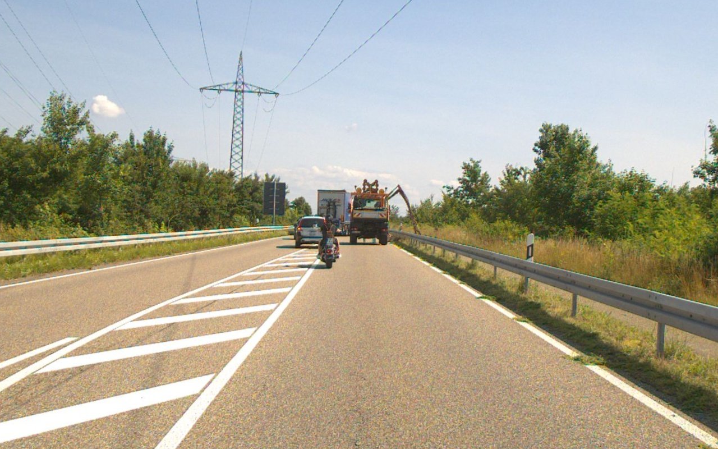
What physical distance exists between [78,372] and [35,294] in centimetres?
861

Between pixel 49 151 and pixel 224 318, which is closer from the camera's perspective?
pixel 224 318

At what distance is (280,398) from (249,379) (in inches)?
38.1

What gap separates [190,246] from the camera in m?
38.7

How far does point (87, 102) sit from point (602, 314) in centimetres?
2854

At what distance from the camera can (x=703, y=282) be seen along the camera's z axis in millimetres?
17671

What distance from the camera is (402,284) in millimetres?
20791

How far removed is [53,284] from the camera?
62.1ft

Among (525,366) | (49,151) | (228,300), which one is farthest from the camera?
(49,151)

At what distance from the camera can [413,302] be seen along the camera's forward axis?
1688 cm

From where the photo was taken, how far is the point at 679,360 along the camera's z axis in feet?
32.6

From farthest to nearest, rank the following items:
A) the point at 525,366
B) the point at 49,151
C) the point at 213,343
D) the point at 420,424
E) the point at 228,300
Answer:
the point at 49,151
the point at 228,300
the point at 213,343
the point at 525,366
the point at 420,424

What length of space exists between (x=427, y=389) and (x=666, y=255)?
14.5 meters

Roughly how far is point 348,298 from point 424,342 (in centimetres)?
602

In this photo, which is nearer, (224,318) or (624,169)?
(224,318)

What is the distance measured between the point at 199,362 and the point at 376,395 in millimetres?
2401

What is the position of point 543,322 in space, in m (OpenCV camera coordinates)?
(2.77, 1.41, 13.60)

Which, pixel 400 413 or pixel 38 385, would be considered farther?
pixel 38 385

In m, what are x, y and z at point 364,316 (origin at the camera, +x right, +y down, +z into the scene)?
(0.09, 1.38, 14.31)

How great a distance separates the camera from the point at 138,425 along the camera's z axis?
673 cm

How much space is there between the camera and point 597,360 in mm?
9950

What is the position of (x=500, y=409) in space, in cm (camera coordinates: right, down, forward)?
(115, 143, 737)

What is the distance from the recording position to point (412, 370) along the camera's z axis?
922cm
